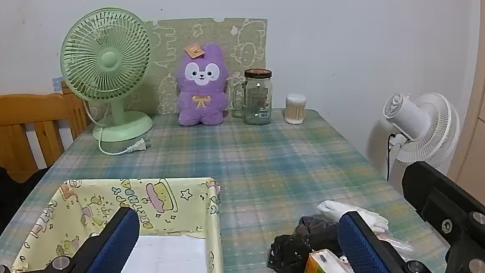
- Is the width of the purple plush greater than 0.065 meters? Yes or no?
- yes
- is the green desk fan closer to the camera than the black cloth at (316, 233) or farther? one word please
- farther
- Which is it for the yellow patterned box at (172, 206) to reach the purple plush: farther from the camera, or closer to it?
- farther
